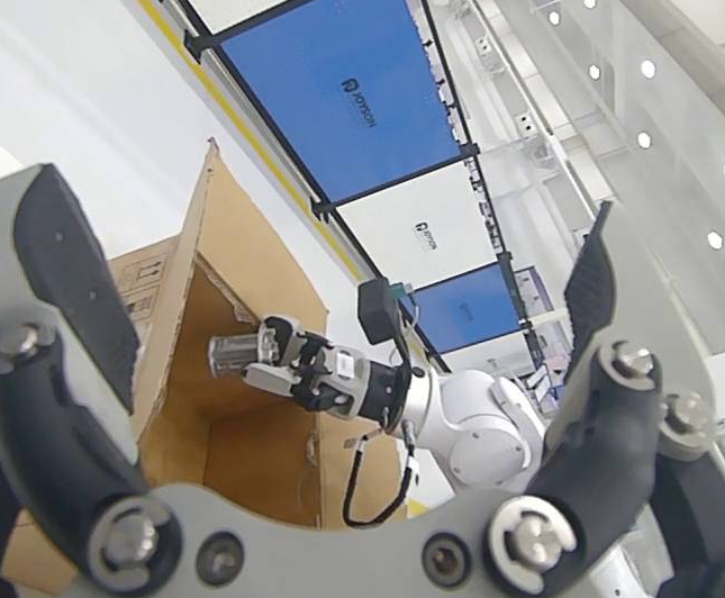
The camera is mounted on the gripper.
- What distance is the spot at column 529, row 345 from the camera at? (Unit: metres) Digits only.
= 5.61
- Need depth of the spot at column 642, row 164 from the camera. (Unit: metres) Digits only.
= 6.87
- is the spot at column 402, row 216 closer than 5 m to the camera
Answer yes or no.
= yes
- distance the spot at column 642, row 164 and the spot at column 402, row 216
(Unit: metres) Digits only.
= 4.63
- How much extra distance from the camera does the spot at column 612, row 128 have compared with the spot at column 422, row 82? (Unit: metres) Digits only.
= 4.24
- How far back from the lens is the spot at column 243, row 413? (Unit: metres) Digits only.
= 0.70
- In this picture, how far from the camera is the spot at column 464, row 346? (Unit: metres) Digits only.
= 5.57
